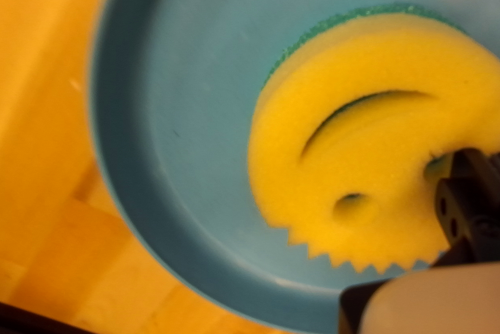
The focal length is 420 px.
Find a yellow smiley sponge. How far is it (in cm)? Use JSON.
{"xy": [387, 93], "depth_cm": 14.0}
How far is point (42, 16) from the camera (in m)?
0.151
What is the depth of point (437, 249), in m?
0.176
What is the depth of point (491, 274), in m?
0.077
